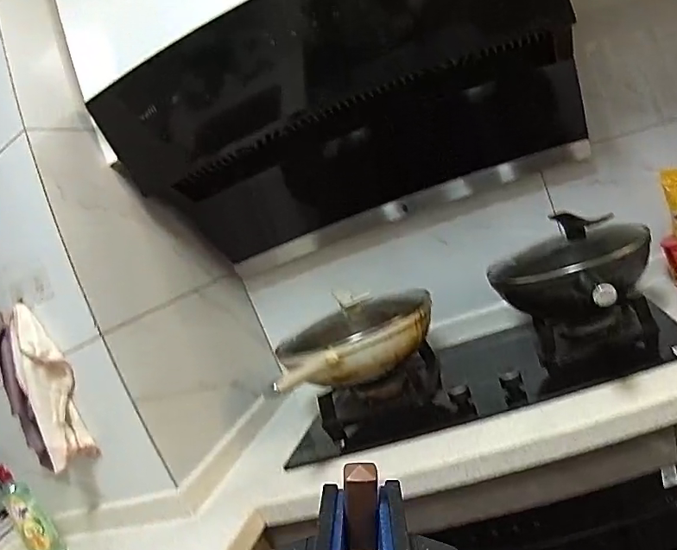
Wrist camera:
[request] What's the distance to pixel x=372, y=246 from the camera position?
[reply] 129.4cm
[request] What's the distance to pixel x=659, y=68 from the camera position?
[reply] 104.8cm
[request] What's the distance to pixel x=460, y=287 from the camera position?
[reply] 126.0cm
[request] What's the distance to pixel x=488, y=371 from the camera position?
[reply] 98.9cm
[request] What's the distance to pixel x=325, y=118 from the camera position?
[reply] 103.3cm
[request] What's the distance to pixel x=148, y=189 from the camera position?
[reply] 105.0cm
[request] How far into the scene is pixel x=157, y=122, counting from the camera?
[reply] 96.6cm
[request] How long would a straight line from pixel x=325, y=118 to pixel x=659, y=68 be?
[reply] 79.9cm
